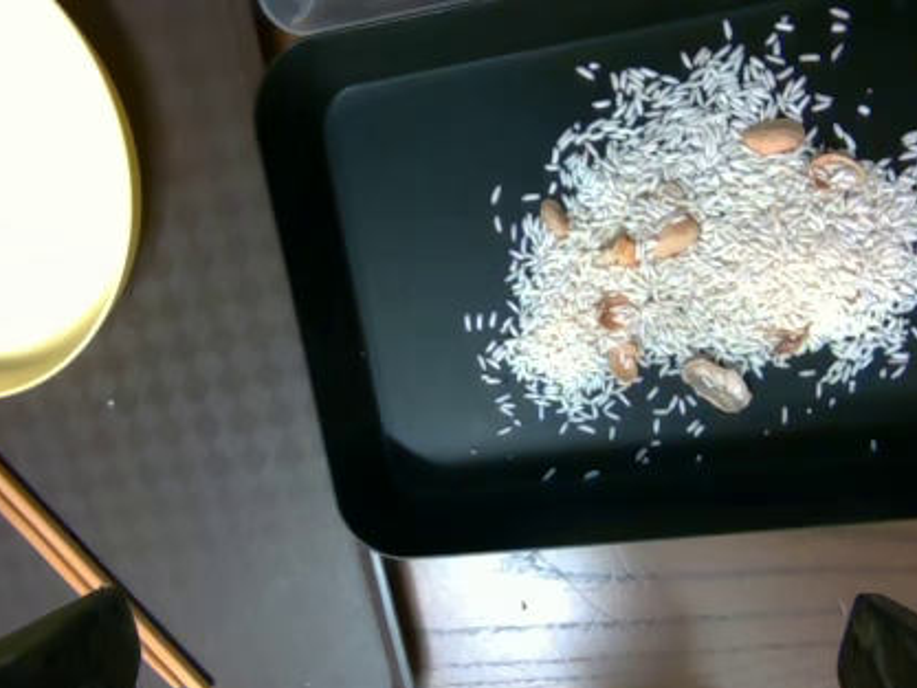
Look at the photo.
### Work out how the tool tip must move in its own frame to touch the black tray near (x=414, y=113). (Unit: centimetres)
left by 2.6, then up by 5.6, then forward by 21.3

